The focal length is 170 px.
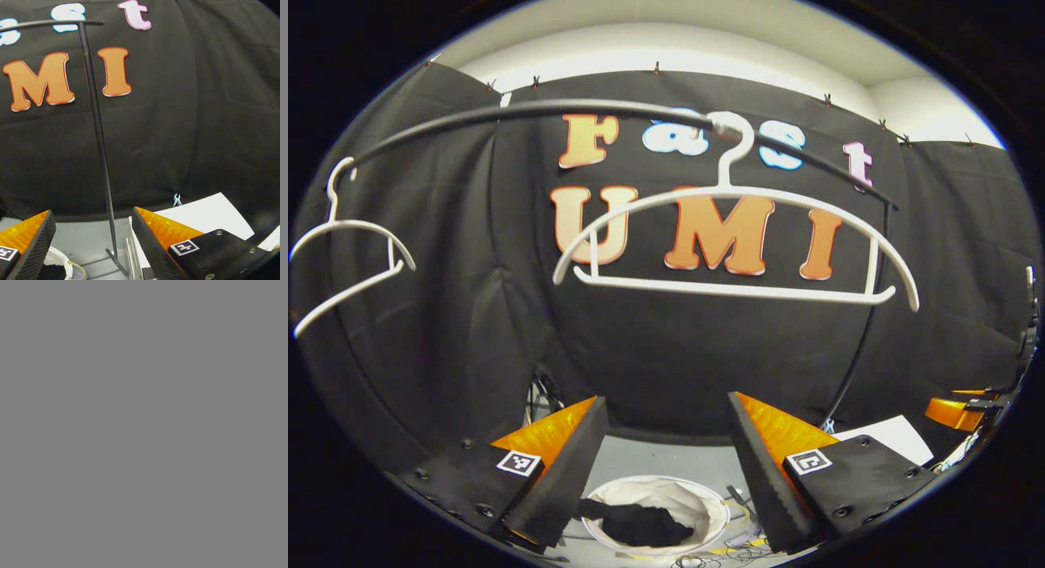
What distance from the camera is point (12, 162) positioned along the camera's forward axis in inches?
31.56

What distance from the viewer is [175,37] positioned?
2.871ft

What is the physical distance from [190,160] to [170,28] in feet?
3.697

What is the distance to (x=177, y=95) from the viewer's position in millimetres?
1028

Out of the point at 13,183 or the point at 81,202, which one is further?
the point at 81,202

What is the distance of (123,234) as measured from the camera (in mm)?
1153

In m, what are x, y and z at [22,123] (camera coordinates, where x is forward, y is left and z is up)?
(0.738, 0.664, 0.115)

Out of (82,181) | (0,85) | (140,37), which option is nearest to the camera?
(0,85)

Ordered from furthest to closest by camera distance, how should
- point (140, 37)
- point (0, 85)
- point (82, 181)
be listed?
point (82, 181)
point (140, 37)
point (0, 85)

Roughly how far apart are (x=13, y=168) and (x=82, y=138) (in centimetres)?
55.4

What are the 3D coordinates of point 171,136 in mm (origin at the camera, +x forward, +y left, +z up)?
(1117, -222, 30)

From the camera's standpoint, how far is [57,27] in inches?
24.01

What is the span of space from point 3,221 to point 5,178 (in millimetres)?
733

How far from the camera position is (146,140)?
3.492ft

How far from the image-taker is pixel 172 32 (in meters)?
0.856

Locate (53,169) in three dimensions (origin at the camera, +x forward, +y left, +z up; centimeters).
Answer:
(91.5, 54.9, -22.3)

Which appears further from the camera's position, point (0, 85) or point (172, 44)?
point (172, 44)

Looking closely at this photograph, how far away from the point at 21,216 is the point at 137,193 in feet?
3.548

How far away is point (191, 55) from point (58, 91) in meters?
0.942

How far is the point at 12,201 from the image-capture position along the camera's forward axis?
0.924m

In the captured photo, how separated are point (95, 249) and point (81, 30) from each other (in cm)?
149.9

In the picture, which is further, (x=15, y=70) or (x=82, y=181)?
(x=82, y=181)

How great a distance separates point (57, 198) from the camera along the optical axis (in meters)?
1.027
